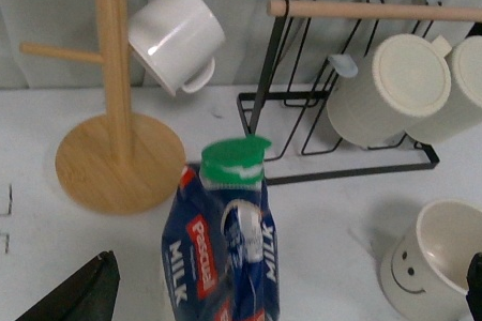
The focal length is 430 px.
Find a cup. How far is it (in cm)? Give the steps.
Position in the image: (176, 33)
Endpoints: (146, 68), (213, 15)
Apparent span = sqrt((213 - 146)**2 + (68 - 15)**2) = 85 px
Actual span ~ 7.0 cm
Distance from the camera = focal length * actual span / apparent span = 430 * 7.0 / 85 = 35.4 cm
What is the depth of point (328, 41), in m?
0.475
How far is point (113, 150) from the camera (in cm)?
40.7
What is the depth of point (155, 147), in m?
0.445
